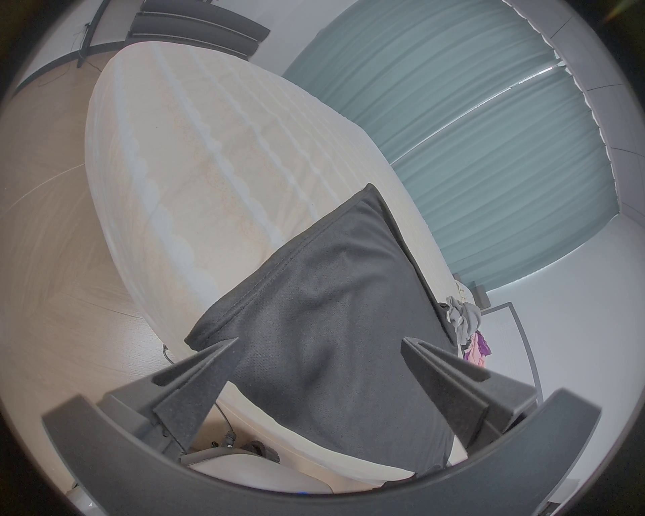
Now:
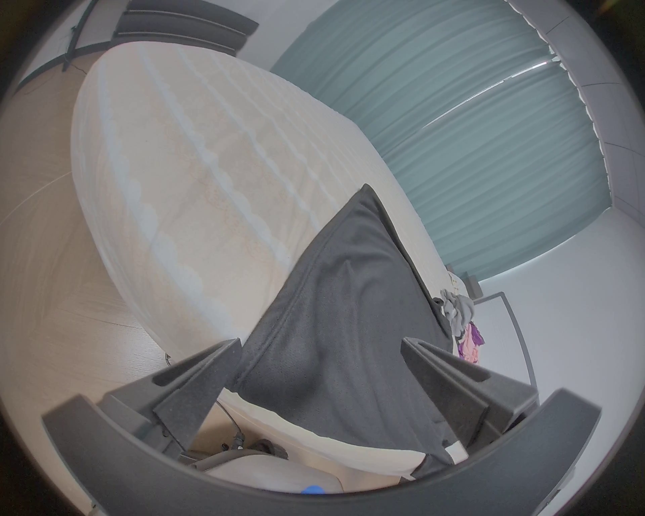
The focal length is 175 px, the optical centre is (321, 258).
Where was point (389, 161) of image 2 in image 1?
[397, 168]
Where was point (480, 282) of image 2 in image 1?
[488, 292]
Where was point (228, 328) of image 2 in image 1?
[212, 300]
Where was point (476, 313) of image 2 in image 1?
[483, 322]
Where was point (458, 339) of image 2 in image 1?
[463, 348]
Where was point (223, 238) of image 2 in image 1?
[219, 215]
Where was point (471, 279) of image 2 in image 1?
[479, 289]
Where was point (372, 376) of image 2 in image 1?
[368, 373]
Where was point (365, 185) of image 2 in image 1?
[369, 185]
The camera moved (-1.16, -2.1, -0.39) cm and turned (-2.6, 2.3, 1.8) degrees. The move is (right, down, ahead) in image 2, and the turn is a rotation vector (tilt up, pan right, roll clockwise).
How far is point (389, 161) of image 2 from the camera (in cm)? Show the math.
In image 1: (397, 168)
Lens distortion: too large to triangulate
Depth ≈ 140.2 cm
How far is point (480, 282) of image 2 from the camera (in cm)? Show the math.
In image 1: (488, 292)
Lens distortion: too large to triangulate
Depth ≈ 152.9 cm
